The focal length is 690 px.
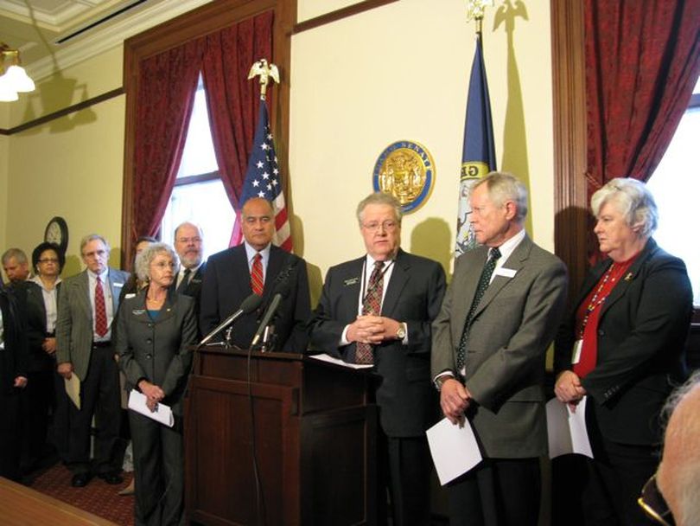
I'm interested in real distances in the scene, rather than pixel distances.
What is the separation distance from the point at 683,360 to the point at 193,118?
4.79 meters

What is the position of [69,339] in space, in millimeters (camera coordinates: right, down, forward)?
(-2011, 548, 4934)

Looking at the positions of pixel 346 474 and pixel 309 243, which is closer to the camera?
pixel 346 474

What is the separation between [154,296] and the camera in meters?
3.70

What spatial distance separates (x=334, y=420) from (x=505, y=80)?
7.27 feet

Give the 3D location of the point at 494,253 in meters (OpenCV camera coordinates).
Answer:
(0.57, -0.04, 2.71)

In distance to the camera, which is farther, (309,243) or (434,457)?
(309,243)

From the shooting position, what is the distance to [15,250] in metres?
5.77

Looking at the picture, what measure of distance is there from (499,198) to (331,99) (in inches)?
94.9

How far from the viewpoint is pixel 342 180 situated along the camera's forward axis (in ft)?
15.3

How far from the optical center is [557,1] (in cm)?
363

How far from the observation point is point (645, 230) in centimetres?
262

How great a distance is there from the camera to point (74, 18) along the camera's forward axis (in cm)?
675

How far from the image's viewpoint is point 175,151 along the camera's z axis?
5.91 meters

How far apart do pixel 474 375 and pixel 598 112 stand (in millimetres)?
1699

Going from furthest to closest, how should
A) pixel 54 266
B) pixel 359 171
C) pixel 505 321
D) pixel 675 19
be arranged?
1. pixel 54 266
2. pixel 359 171
3. pixel 675 19
4. pixel 505 321

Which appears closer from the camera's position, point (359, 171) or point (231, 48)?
point (359, 171)

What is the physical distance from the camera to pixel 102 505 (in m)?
4.24

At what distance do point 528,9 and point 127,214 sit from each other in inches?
163

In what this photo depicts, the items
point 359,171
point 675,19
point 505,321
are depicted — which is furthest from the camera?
point 359,171

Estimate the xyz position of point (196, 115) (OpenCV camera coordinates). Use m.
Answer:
(-1.39, -1.33, 6.22)

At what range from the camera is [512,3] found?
3842mm

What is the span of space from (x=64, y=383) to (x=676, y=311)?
423 centimetres
